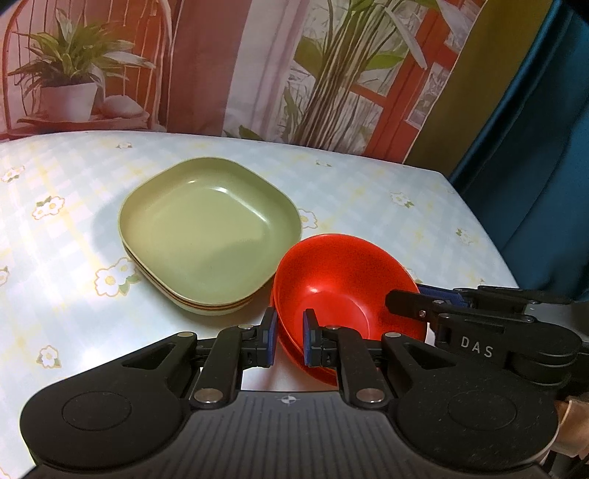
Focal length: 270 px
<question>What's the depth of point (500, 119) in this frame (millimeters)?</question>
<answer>498 mm</answer>
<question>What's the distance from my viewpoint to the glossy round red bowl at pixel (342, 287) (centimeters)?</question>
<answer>22.8 cm</answer>
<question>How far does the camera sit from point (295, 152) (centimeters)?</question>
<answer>43.3 cm</answer>
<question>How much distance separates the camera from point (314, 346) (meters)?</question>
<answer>0.103 m</answer>
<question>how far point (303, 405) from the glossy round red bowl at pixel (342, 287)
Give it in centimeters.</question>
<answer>17.6 cm</answer>
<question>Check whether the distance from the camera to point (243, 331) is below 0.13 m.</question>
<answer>yes</answer>
